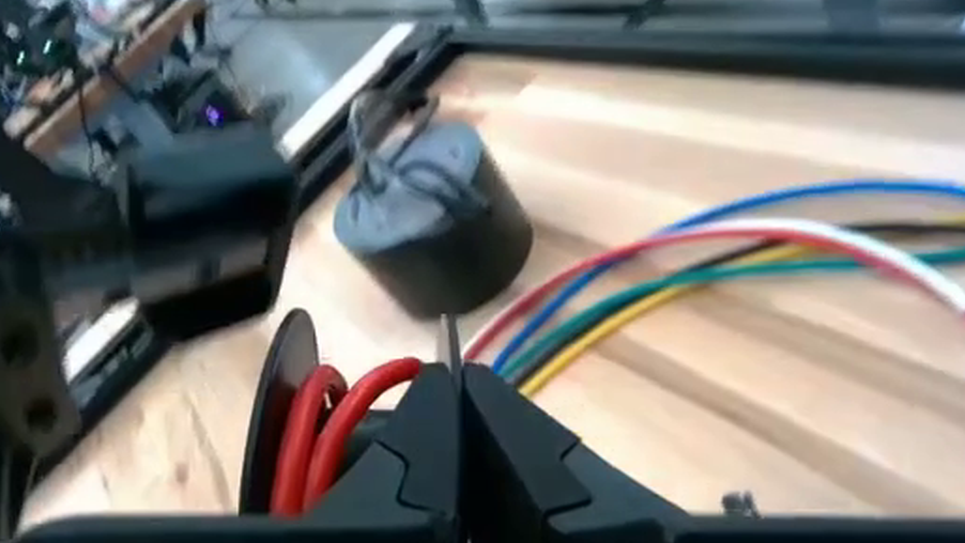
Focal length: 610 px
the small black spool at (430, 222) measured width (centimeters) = 13
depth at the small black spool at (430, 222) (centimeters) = 33
